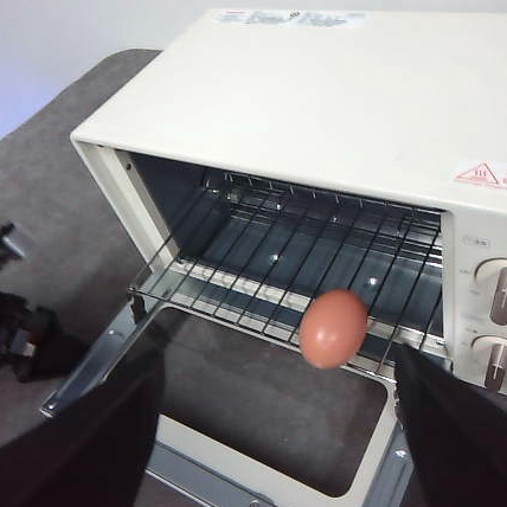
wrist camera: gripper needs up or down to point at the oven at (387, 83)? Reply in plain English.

In the picture, up.

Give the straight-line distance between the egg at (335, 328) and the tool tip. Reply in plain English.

The gap is 252 mm.

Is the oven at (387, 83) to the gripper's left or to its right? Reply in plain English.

That's right.

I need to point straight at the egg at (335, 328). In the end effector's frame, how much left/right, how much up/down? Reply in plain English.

The gripper should go 39 mm right and 122 mm down.

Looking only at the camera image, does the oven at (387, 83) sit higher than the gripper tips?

Yes.

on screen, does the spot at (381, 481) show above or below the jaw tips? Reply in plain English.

In the picture, the spot at (381, 481) is below the jaw tips.

